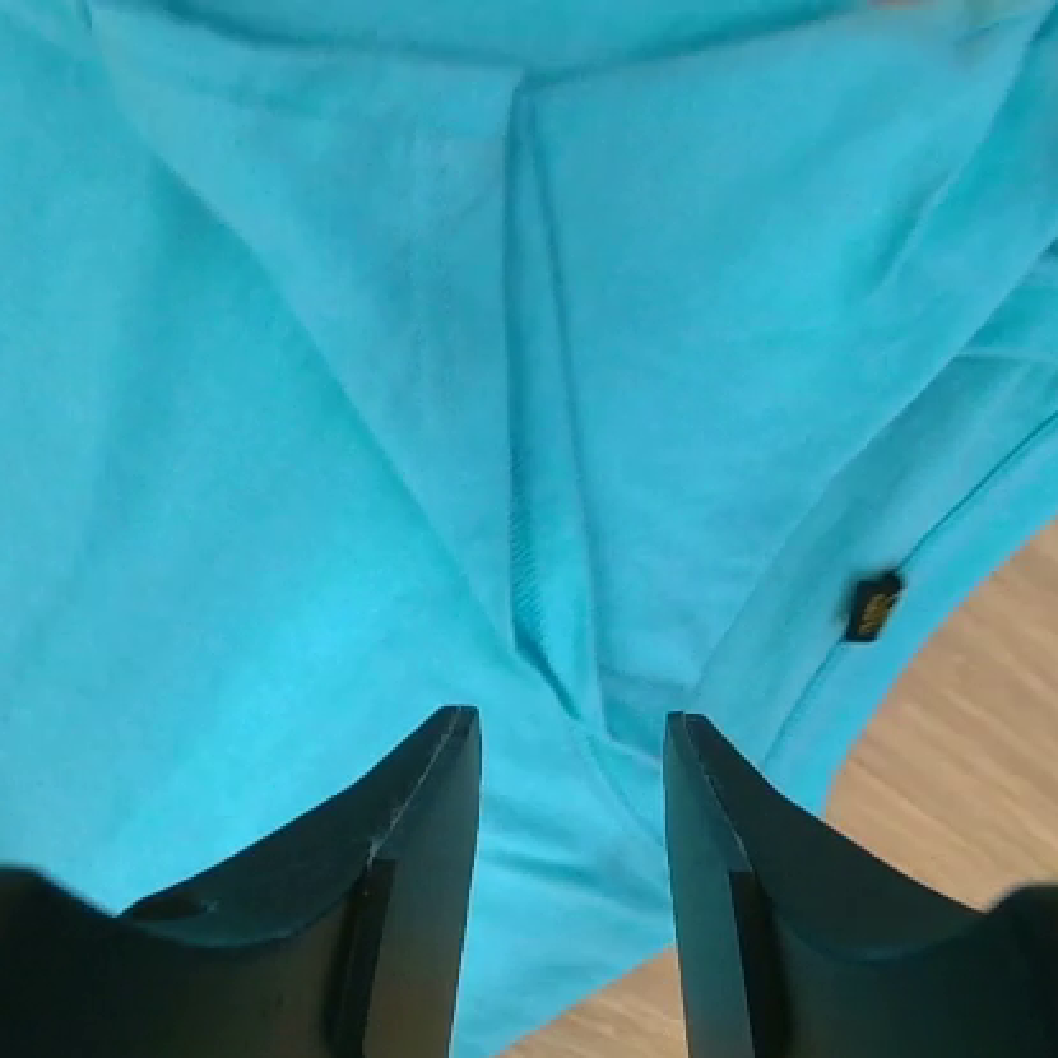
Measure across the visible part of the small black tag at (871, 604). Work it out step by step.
Physical size ≈ 1.9 cm
Opposite edges: (856, 642), (886, 571)
Size in the image = sqrt((886 - 856)^2 + (642 - 571)^2) = 77 px
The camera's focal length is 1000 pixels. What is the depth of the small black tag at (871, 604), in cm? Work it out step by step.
Depth = focal length * physical size / size in the image = 1000 * 1.9 / 77 = 24.7 cm
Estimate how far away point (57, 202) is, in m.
0.195
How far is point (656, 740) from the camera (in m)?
0.259
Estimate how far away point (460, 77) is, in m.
0.181
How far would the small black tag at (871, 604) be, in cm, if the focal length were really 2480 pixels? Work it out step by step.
Depth = focal length * physical size / size in the image = 2480 * 1.9 / 77 = 61.2 cm
